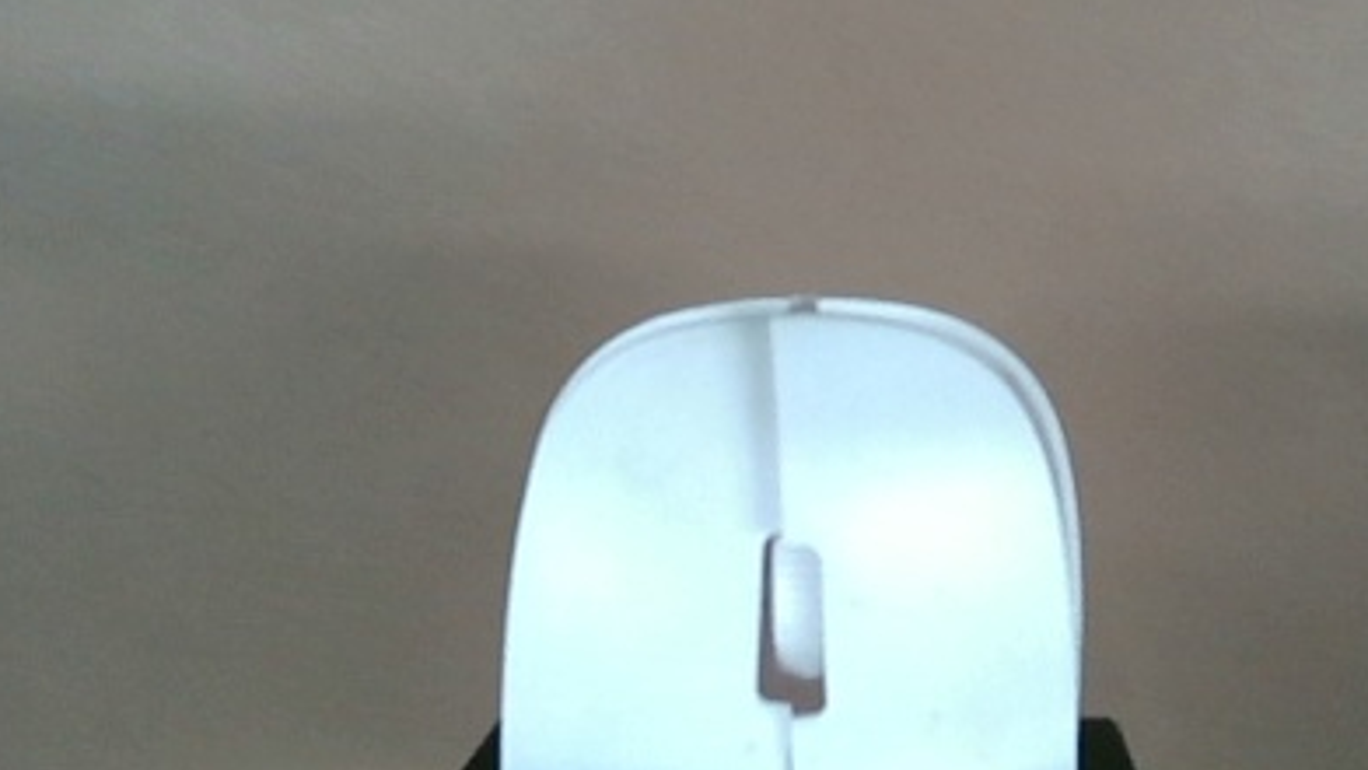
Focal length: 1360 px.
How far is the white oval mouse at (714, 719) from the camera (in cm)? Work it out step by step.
True size: about 5.5 cm
Endpoints: (502, 719), (1075, 719)
Size in the image = 1075 - 502 = 573 px
Distance = focal length * true size / size in the image = 1360 * 5.5 / 573 = 13.1 cm
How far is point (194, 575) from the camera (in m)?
0.290
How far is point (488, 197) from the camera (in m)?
0.276
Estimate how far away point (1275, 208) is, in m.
0.272
